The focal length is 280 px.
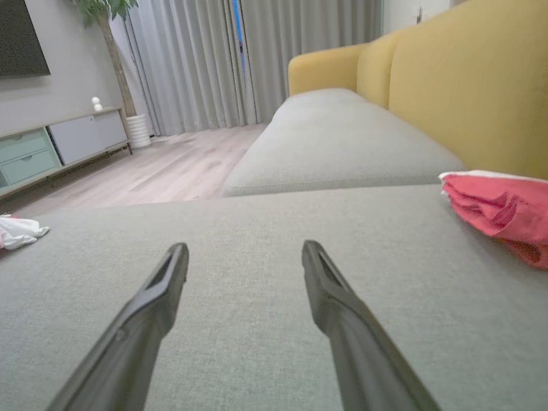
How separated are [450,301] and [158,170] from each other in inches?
90.17

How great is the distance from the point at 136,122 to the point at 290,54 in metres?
1.930

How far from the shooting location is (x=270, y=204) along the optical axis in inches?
16.80

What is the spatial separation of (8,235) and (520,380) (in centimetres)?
58.1

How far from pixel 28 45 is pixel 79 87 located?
60.4 centimetres

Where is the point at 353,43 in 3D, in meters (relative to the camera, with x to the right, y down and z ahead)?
(0.856, -1.765, 3.293)

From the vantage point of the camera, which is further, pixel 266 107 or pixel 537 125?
pixel 266 107

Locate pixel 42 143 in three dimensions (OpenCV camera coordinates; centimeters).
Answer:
(-171.6, -47.0, 192.2)

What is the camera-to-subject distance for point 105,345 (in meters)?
0.058

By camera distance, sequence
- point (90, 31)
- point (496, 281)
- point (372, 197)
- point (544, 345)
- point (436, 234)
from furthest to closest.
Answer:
point (90, 31) > point (372, 197) > point (436, 234) > point (496, 281) > point (544, 345)

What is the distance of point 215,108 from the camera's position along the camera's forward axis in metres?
3.724

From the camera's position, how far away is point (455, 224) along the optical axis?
325mm

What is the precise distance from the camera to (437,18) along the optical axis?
100.6cm

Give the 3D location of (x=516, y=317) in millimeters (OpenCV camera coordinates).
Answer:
(172, 80, 207)

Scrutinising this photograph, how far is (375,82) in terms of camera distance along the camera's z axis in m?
1.731

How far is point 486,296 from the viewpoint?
22.7 centimetres

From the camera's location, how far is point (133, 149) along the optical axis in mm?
3217

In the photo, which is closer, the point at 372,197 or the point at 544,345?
the point at 544,345

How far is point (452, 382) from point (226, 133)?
3413 millimetres

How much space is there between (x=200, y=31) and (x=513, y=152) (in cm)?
369.8

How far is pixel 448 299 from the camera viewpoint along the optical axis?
22.5 centimetres

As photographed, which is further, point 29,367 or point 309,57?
point 309,57

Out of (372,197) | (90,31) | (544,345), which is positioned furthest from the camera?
(90,31)
